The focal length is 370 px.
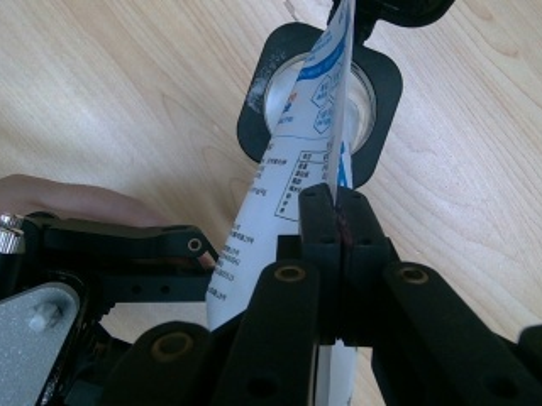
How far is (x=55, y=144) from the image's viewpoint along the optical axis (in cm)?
26.7

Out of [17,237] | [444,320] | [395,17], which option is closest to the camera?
[444,320]

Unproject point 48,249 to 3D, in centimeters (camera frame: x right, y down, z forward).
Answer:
(-7.6, 1.6, 13.1)

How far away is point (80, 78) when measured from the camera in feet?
0.867

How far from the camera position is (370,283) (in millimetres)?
80

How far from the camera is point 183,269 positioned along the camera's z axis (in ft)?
0.480

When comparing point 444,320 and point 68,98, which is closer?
point 444,320

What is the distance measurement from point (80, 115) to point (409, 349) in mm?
271

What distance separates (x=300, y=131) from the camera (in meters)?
0.141

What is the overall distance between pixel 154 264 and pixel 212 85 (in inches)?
6.22

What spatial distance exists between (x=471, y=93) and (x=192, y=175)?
21.4 centimetres

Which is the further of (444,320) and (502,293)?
(502,293)

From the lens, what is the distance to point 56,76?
0.264 m

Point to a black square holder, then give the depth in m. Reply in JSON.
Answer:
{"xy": [385, 87], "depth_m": 0.182}

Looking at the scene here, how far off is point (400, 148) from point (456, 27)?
3.85 inches

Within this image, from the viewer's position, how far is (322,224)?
0.088 metres

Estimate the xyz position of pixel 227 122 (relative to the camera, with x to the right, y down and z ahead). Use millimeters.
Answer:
(-30, -57, 265)

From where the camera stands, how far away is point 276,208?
0.143 m
